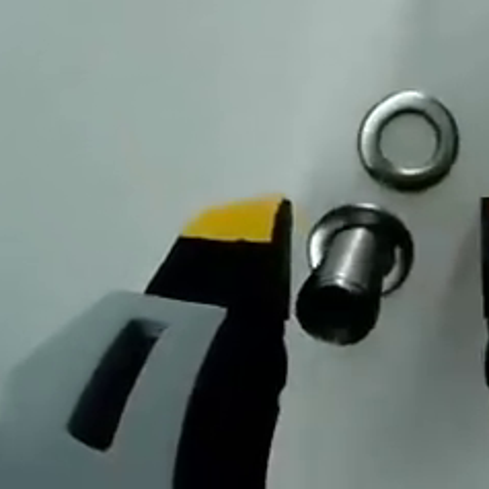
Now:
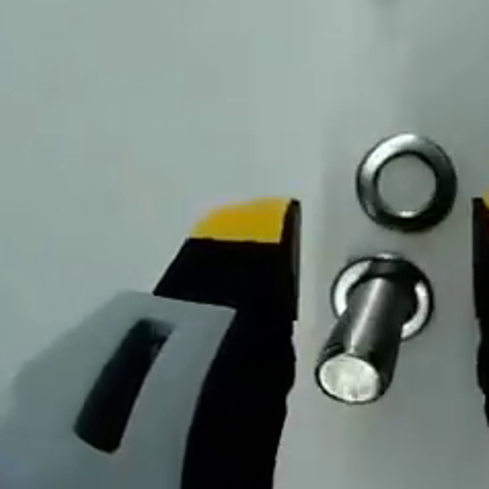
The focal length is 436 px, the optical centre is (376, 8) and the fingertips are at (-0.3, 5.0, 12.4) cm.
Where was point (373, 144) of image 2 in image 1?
[384, 96]
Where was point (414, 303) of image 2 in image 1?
[392, 258]
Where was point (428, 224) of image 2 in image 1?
[424, 185]
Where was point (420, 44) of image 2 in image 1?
[451, 12]
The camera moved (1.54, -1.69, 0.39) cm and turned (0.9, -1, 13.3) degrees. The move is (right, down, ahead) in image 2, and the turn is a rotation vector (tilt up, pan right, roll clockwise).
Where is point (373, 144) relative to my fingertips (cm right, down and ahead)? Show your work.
Same point in image 1: (384, 96)
Lens distortion: too large to triangulate
Depth by eye ≈ 15.9 cm
Right of the camera ≈ -0.1 cm
Down from the camera ≈ 5.2 cm
From the fingertips = (right, down, depth) - fingertips = (-0.1, 5.2, 15.9) - (-0.3, 5.0, 12.4) = (0.2, 0.2, 3.5) cm
If I closed now, would that point be between the fingertips? no
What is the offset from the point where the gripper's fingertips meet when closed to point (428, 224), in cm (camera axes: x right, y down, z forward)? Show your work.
Same point in image 1: (424, 185)
Lens distortion: too large to triangulate
Depth by eye ≈ 14.6 cm
Right of the camera ≈ 1.9 cm
Down from the camera ≈ 8.0 cm
From the fingertips = (right, down, depth) - fingertips = (1.9, 8.0, 14.6) - (-0.3, 5.0, 12.4) = (2.2, 3.0, 2.2) cm
If I closed now, would that point be between the fingertips? no
